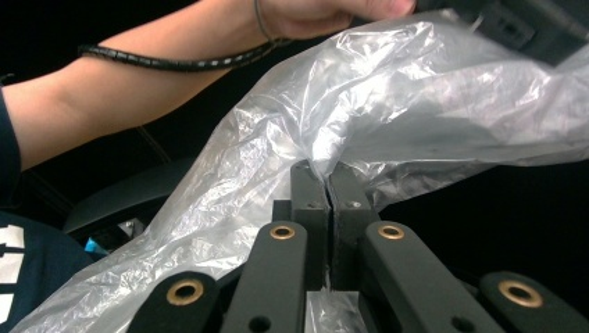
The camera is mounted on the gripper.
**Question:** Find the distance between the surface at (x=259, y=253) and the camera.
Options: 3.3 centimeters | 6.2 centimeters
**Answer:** 6.2 centimeters

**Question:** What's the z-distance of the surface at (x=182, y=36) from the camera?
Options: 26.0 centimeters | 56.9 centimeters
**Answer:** 26.0 centimeters

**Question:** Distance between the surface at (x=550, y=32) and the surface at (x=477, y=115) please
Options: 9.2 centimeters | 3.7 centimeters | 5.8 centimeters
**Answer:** 5.8 centimeters

